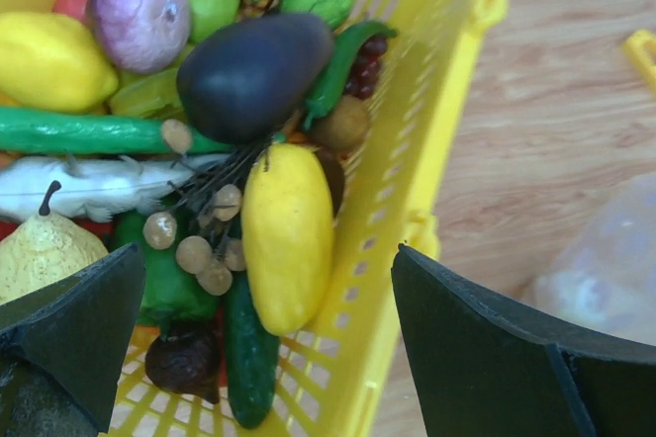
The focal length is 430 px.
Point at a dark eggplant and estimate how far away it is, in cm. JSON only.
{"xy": [251, 72], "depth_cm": 27.0}
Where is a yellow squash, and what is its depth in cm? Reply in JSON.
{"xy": [286, 234], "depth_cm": 25.4}
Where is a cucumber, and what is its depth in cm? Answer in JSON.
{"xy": [44, 130], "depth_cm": 27.1}
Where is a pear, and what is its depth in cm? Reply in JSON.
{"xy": [34, 254], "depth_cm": 22.1}
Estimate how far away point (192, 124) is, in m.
0.291
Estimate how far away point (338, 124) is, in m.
0.352
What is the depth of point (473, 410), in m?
0.091
